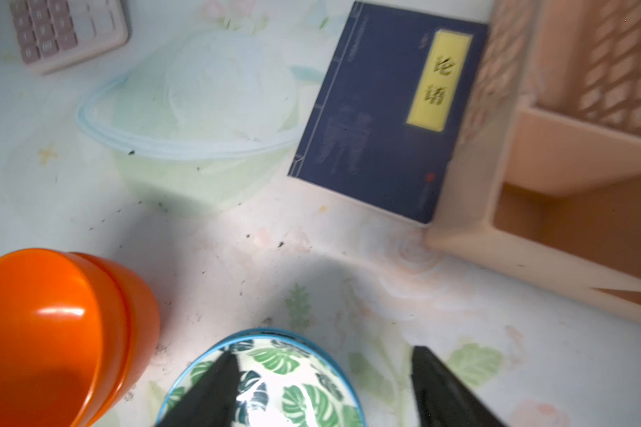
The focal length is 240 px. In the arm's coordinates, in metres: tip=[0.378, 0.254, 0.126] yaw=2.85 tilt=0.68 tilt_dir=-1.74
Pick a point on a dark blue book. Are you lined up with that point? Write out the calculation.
Dark blue book: pixel (380, 134)
Where the gripper would land if lowered vertically: (332, 314)
Offset right in the picture ≈ 0.046 m
Offset up in the picture ≈ 0.152 m
Picture right, in the arm's axes = (cos(yaw), sin(yaw)) = (cos(2.85), sin(2.85)) = (-0.958, 0.287)
Picture up, in the arm's axes = (-sin(yaw), cos(yaw)) = (-0.287, -0.958)
Move = offset right × picture right + offset up × picture up = 0.046 × (-0.958, 0.287) + 0.152 × (-0.287, -0.958) = (-0.088, -0.132) m
Goal = tip + move = (0.378, 0.254) + (-0.088, -0.132) = (0.290, 0.122) m
Length of the move = √((-0.088)² + (-0.132)²) = 0.159 m
Lined up (within 0.02 m)? 0.159 ≥ 0.02, so no
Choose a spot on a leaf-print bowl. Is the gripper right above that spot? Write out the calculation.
Leaf-print bowl: pixel (295, 389)
Where the gripper would land if lowered vertically: (332, 314)
Offset right in the picture ≈ -0.028 m
Offset up in the picture ≈ -0.050 m
Picture right, in the arm's axes = (cos(yaw), sin(yaw)) = (cos(2.85), sin(2.85)) = (-0.958, 0.287)
Picture up, in the arm's axes = (-sin(yaw), cos(yaw)) = (-0.287, -0.958)
Move = offset right × picture right + offset up × picture up = -0.028 × (-0.958, 0.287) + (-0.050) × (-0.287, -0.958) = (0.041, 0.040) m
Goal = tip + move = (0.378, 0.254) + (0.041, 0.040) = (0.419, 0.294) m
Length of the move = √(0.041² + 0.040²) = 0.057 m
Lined up (within 0.02 m)? 0.057 ≥ 0.02, so no
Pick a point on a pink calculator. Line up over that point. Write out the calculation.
Pink calculator: pixel (67, 31)
Where the gripper would land if lowered vertically: (332, 314)
Offset right in the picture ≈ -0.286 m
Offset up in the picture ≈ 0.269 m
Picture right, in the arm's axes = (cos(yaw), sin(yaw)) = (cos(2.85), sin(2.85)) = (-0.958, 0.287)
Picture up, in the arm's axes = (-sin(yaw), cos(yaw)) = (-0.287, -0.958)
Move = offset right × picture right + offset up × picture up = -0.286 × (-0.958, 0.287) + 0.269 × (-0.287, -0.958) = (0.197, -0.340) m
Goal = tip + move = (0.378, 0.254) + (0.197, -0.340) = (0.575, -0.086) m
Length of the move = √(0.197² + (-0.340)²) = 0.393 m
Lined up before the move (within 0.02 m)? 0.393 ≥ 0.02, so no
